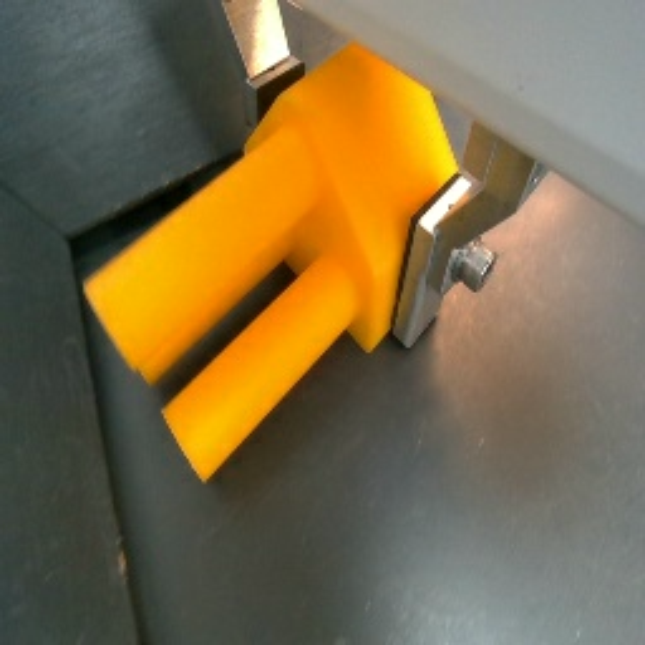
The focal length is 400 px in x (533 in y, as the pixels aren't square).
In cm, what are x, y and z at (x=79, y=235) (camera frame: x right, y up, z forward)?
(-9.7, 2.8, 16.1)

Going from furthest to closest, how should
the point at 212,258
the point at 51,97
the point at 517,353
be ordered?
the point at 51,97, the point at 517,353, the point at 212,258

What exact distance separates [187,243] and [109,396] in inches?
2.36

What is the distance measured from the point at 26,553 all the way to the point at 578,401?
15.3cm

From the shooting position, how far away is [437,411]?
124mm

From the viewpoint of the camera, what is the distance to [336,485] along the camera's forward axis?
0.115 meters

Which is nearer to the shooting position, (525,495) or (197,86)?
(525,495)

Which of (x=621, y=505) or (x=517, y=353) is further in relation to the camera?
(x=517, y=353)

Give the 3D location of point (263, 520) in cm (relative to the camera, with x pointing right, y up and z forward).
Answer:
(-1.5, -4.2, 11.2)

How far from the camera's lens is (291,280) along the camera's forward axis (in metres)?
0.152

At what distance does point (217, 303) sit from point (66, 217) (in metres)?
0.090

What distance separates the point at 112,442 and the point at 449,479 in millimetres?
105

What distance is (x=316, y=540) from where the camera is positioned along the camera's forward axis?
4.28 inches

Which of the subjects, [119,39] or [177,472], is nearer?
[177,472]

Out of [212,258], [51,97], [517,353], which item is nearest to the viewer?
[212,258]

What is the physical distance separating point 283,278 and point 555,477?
0.102 metres

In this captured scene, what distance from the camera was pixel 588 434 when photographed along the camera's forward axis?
118 mm

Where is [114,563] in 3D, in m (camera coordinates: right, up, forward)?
(-0.051, -0.045, 0.099)

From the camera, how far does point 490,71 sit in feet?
0.199

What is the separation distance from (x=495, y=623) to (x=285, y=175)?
0.338ft

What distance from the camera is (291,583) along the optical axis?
0.104 metres

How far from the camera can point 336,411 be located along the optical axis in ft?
0.415

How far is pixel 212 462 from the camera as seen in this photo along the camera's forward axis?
4.27 inches
